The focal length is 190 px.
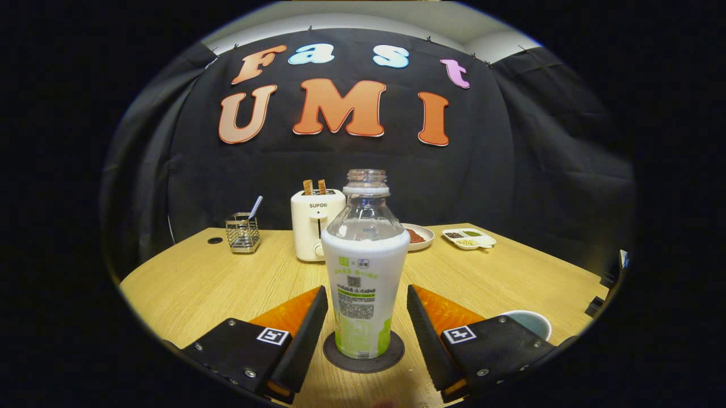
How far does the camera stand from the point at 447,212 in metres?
0.798

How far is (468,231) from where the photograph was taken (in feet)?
1.912

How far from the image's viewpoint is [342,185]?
65.7 cm

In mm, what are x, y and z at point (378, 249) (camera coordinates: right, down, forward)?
(5, 22, 93)

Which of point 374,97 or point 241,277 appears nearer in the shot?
point 241,277

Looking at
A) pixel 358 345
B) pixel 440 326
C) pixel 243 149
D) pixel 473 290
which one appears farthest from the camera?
pixel 243 149

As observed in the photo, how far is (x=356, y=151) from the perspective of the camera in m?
0.639

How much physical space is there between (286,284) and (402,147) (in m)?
0.651

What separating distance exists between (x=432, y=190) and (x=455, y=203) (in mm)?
154

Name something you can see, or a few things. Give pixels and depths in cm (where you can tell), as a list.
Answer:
- white toaster (315, 224): 34.7 cm
- wooden table (215, 283)
- white cup (527, 321)
- clear uncapped bottle (364, 266)
- dark round coaster (364, 365)
- wire holder (243, 232)

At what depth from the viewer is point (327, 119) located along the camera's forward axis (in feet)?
1.928

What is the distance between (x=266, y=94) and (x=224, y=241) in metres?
0.654

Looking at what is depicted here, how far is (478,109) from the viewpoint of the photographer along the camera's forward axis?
29.26 inches

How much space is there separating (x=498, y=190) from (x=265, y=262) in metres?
1.105

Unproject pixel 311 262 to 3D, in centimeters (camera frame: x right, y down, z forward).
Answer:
(-12.0, 12.2, 36.3)

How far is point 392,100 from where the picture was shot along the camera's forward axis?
24.67 inches

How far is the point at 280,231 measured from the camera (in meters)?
0.564

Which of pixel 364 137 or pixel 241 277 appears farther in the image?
pixel 364 137
